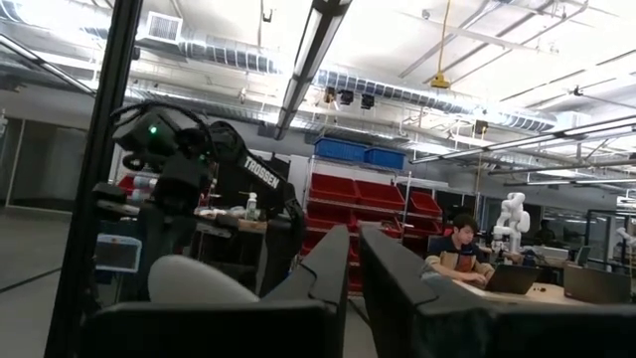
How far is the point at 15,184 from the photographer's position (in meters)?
4.30

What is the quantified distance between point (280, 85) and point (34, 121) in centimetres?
344.6

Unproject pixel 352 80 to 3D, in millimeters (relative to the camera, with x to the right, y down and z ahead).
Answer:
(393, -1208, 3875)

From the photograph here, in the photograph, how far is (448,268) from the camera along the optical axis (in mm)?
2748

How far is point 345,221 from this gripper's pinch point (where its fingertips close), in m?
3.60

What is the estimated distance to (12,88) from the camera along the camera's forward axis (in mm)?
4326

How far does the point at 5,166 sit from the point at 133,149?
5.56m

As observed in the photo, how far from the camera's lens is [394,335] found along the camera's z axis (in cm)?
7.0

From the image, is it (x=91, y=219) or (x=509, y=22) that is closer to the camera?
(x=91, y=219)

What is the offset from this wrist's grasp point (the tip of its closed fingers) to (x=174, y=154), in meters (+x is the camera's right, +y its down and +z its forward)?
(-0.220, -0.056, 0.353)

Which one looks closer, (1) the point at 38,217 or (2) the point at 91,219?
(2) the point at 91,219

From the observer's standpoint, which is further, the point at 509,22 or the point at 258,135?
the point at 258,135

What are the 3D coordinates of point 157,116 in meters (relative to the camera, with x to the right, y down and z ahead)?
(-0.230, -0.090, 0.454)

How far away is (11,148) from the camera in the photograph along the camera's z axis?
433.7cm

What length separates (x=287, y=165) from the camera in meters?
4.21

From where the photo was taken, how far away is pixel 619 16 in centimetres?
285.0

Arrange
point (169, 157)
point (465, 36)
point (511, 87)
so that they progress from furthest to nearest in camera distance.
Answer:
point (511, 87) → point (465, 36) → point (169, 157)

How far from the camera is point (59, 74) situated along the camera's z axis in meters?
4.00

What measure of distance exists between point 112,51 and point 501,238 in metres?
3.40

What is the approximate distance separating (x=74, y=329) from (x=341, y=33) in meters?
3.51

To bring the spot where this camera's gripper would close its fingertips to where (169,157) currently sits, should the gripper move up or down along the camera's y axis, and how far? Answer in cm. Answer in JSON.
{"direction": "up", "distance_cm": 5.1}

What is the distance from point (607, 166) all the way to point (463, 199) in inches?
85.88

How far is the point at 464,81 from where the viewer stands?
4.16 metres

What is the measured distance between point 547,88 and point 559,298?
290.0 centimetres

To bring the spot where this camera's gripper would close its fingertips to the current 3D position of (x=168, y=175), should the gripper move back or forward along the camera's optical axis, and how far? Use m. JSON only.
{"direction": "forward", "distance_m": 0.326}

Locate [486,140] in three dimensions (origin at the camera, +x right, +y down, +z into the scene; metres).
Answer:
(2.608, -0.619, 5.007)

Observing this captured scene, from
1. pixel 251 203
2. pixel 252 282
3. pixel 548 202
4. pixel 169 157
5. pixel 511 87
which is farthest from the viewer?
pixel 548 202
